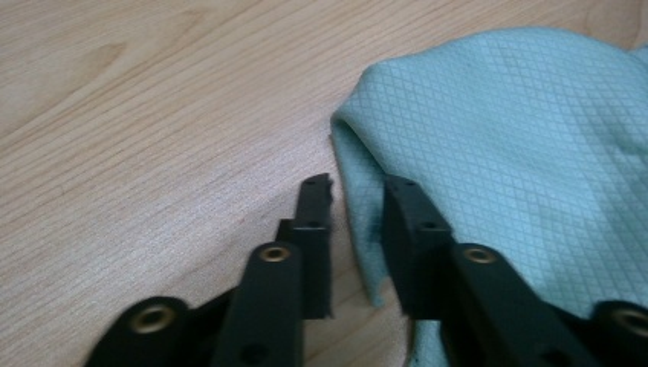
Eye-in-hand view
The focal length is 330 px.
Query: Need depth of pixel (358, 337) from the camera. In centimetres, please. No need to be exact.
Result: It's 10 cm away.
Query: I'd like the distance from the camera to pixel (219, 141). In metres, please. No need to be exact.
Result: 0.12 m from the camera.
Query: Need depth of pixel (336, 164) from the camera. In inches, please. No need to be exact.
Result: Somewhere near 5 in.
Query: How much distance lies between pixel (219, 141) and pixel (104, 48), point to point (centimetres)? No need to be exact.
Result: ~6 cm
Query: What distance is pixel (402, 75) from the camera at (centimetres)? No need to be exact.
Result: The camera is 9 cm from pixel (402, 75).
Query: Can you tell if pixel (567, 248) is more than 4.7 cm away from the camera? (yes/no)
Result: Yes.
